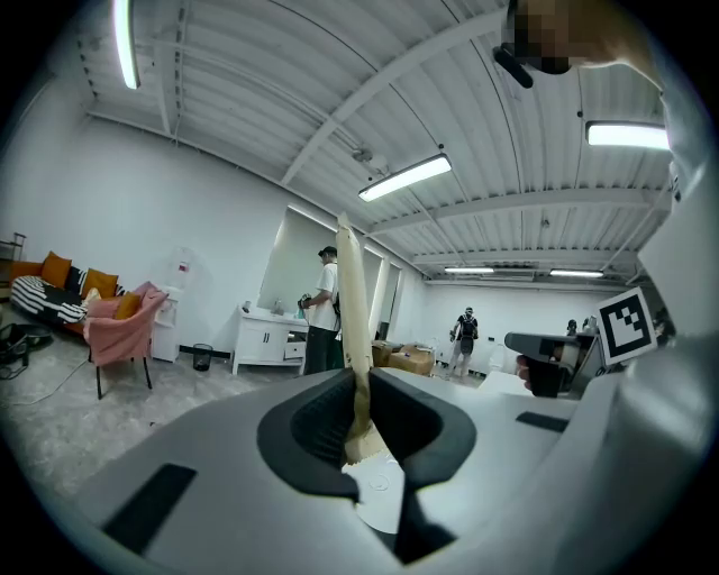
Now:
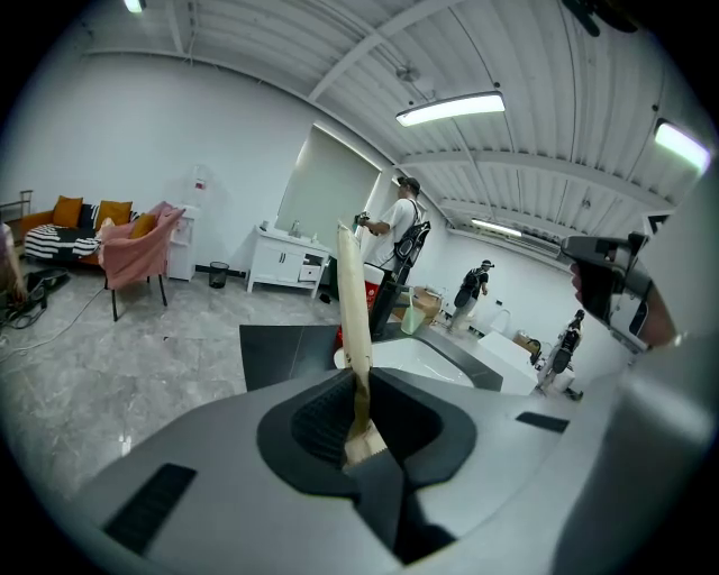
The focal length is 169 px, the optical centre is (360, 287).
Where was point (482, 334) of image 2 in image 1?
[483, 374]
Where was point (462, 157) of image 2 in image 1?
[423, 218]
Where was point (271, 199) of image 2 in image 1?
[252, 279]
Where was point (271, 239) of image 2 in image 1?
[254, 320]
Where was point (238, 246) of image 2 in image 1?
[222, 327]
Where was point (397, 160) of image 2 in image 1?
[366, 229]
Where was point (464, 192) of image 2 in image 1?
[432, 246]
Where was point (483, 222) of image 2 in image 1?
[456, 269]
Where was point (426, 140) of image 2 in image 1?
[389, 209]
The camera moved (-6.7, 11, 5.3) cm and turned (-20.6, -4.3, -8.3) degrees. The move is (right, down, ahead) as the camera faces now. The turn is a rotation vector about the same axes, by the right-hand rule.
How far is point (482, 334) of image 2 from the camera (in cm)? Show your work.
Match in image 1: (483, 374)
Lens distortion: too large to triangulate
Depth ≈ 401.6 cm
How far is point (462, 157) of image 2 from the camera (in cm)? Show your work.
Match in image 1: (423, 218)
Lens distortion: too large to triangulate
Depth ≈ 186.7 cm
